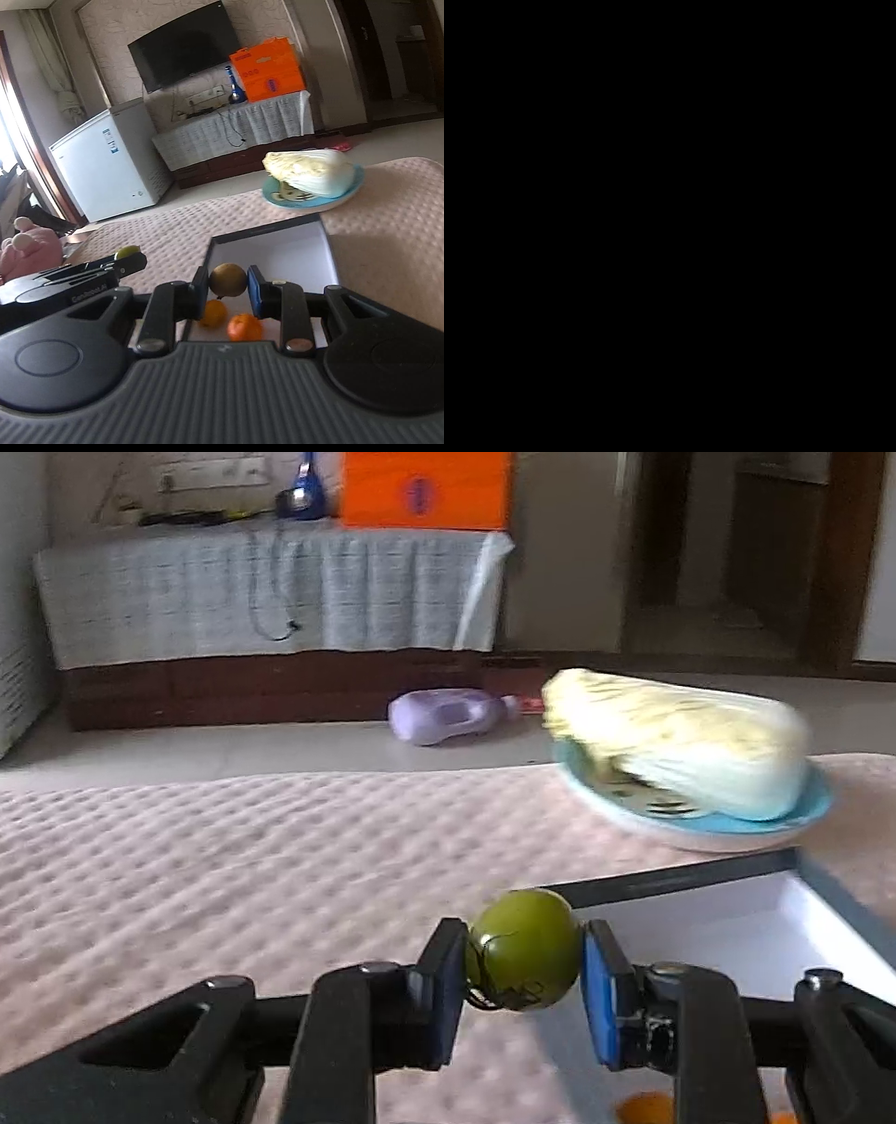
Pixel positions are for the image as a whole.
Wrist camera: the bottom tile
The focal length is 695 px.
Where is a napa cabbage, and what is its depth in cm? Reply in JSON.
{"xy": [684, 739], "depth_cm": 45.5}
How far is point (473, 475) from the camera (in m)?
1.540
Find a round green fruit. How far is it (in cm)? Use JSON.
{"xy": [525, 960], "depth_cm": 14.7}
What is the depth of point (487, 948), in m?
0.149
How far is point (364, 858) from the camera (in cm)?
40.9
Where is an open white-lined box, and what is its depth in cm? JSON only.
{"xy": [719, 934], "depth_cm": 35.5}
